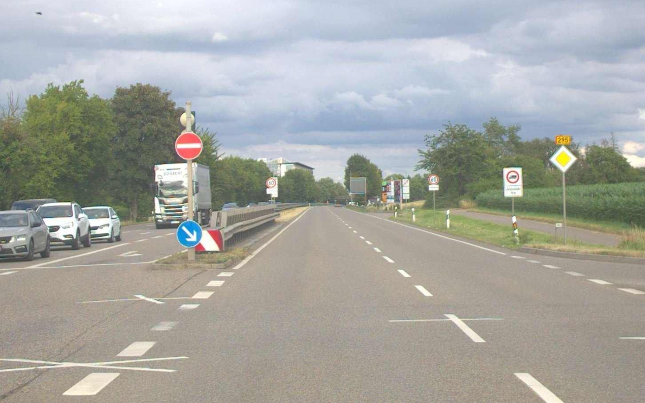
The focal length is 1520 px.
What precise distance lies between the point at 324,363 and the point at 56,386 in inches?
109

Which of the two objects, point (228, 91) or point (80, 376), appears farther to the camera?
point (228, 91)

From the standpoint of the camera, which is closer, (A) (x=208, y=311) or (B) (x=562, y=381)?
(B) (x=562, y=381)

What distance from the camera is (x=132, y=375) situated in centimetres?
1335

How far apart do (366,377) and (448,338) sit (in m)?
3.71

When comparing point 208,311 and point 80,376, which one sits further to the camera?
point 208,311

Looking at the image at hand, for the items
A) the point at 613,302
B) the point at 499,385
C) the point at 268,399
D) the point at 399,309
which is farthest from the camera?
the point at 613,302

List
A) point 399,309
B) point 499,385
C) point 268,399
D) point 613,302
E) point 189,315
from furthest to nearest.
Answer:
1. point 613,302
2. point 399,309
3. point 189,315
4. point 499,385
5. point 268,399

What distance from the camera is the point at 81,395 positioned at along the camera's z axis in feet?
39.0

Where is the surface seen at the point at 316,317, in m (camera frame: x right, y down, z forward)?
(-0.09, 1.49, 19.75)

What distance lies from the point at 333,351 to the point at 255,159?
60.9 ft

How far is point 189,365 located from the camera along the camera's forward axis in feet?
46.1

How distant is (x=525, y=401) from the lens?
37.9ft

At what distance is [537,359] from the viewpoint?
14588 millimetres

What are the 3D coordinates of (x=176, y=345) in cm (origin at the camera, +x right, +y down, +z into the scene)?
(-153, 150, 1595)

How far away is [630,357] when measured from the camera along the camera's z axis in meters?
14.9

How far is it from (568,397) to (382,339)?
5.07 metres

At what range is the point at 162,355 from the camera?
1496cm

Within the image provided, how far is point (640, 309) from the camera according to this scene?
853 inches

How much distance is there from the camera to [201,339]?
16.6 meters

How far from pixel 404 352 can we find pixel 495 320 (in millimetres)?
4436

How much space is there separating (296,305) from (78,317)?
3.42 metres

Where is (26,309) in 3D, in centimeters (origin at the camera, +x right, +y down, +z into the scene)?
(-426, 154, 2195)
